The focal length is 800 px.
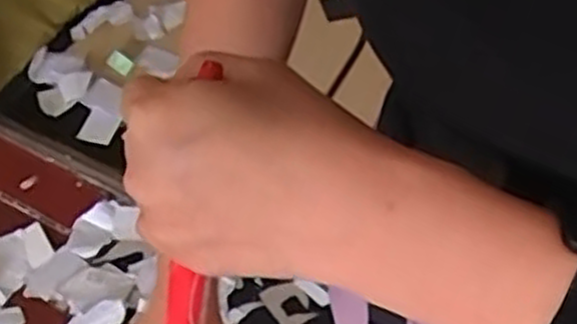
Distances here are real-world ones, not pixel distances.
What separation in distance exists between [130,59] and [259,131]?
1.73 meters

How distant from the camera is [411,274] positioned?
0.855 feet

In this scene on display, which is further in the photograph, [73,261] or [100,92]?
[100,92]

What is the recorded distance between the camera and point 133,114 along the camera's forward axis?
0.28 m

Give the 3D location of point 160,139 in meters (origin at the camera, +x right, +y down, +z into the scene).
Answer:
(-0.044, -0.008, 0.275)

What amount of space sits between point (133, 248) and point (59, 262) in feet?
0.51

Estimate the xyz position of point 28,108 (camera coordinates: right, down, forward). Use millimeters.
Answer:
(-609, -125, 1867)

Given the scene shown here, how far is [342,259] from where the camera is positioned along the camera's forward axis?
0.877 feet

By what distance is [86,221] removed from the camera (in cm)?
165.2

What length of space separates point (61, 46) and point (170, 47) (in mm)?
266

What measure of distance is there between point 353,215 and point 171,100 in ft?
0.24

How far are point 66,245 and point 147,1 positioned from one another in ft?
2.52

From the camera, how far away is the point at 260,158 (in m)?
0.27

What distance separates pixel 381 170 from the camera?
0.875 ft

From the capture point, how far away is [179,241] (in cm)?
28.9

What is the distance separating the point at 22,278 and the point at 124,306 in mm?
233

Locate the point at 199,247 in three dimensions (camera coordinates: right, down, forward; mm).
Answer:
(-32, 31, 287)

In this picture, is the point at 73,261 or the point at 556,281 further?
the point at 73,261

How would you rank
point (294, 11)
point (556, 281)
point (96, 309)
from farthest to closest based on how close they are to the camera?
point (96, 309) → point (294, 11) → point (556, 281)

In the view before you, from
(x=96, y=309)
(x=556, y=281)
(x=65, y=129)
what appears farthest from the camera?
(x=65, y=129)

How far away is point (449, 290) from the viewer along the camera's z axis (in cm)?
26.0

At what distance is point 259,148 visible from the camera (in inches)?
10.67

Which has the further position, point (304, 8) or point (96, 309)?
point (96, 309)
